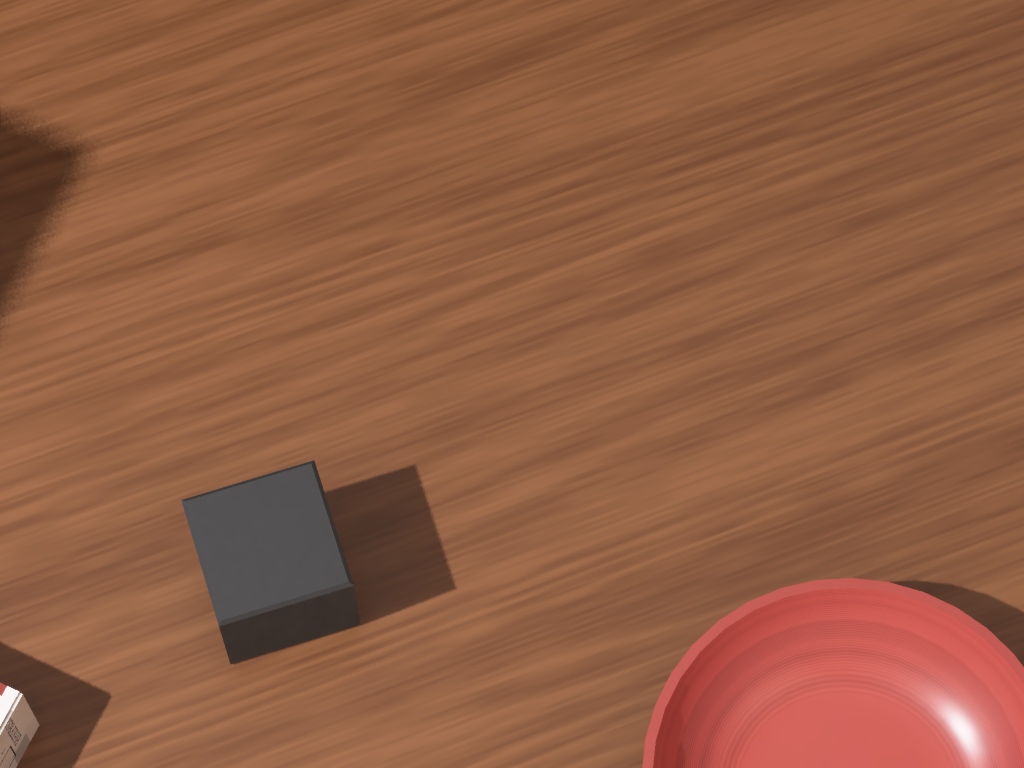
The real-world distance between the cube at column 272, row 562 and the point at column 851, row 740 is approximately 0.176 meters.
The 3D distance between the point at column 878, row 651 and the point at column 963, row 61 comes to 0.202 meters.
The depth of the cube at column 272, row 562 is 0.892 meters.
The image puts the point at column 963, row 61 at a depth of 0.995 meters.
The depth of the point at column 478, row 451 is 0.947 meters.
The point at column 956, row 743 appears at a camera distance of 0.907 meters.
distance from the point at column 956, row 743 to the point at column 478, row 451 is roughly 0.167 meters
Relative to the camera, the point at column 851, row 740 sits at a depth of 0.909 meters.
